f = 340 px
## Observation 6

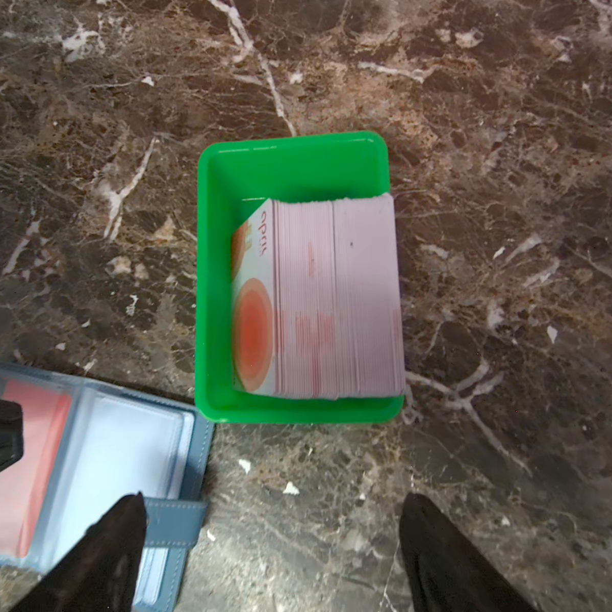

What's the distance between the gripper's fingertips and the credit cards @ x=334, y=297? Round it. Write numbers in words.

Nine centimetres

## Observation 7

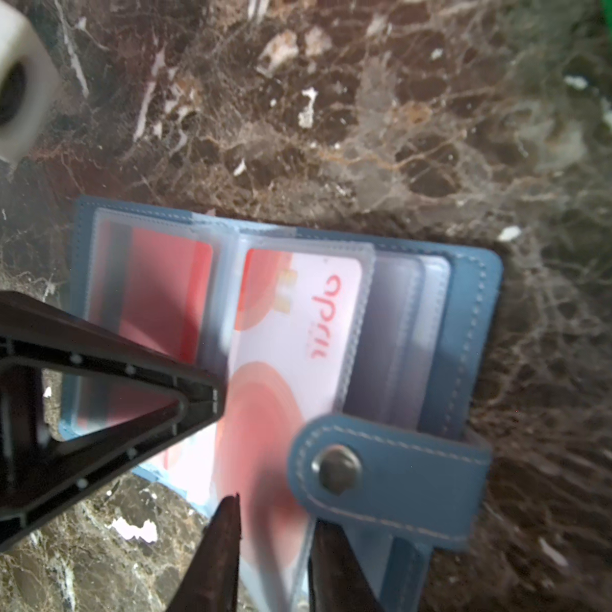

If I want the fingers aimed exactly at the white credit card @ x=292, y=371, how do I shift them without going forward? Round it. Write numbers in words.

Right: one centimetre; up: three centimetres

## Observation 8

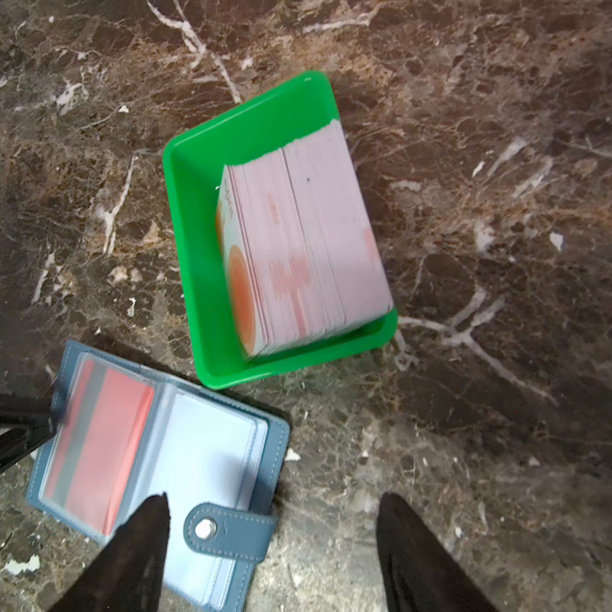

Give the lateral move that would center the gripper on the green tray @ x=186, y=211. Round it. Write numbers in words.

Left: five centimetres

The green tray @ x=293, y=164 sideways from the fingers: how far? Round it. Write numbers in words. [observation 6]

Right: one centimetre

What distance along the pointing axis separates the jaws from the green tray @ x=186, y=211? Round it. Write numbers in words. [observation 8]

Thirteen centimetres

